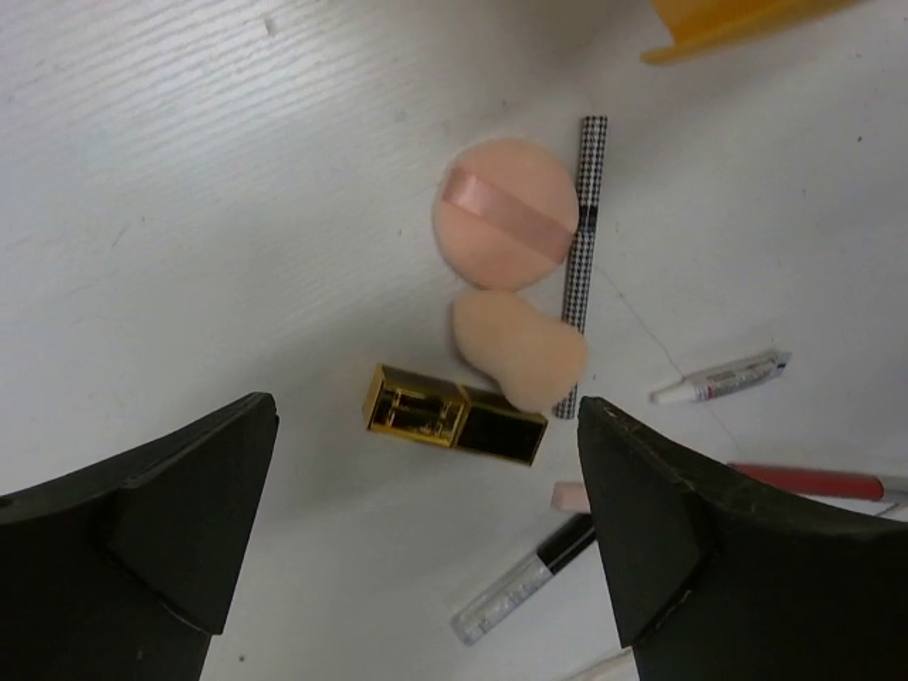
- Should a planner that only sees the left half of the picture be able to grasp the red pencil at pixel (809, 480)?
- No
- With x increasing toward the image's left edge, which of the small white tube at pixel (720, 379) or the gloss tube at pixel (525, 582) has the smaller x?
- The small white tube
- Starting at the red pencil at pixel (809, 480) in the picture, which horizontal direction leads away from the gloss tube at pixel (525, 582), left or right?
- Right
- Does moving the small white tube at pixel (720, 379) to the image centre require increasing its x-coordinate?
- No
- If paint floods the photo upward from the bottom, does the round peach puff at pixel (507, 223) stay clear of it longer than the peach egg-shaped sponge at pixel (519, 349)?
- Yes
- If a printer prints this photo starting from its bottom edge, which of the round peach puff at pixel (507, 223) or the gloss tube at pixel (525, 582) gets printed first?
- The gloss tube
